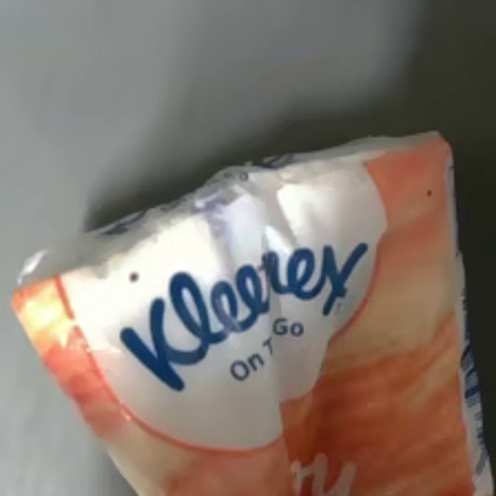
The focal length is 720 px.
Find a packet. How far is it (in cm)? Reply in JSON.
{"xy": [242, 319], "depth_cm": 7.3}
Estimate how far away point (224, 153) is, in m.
0.102
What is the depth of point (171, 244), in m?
0.071
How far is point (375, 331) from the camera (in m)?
0.080
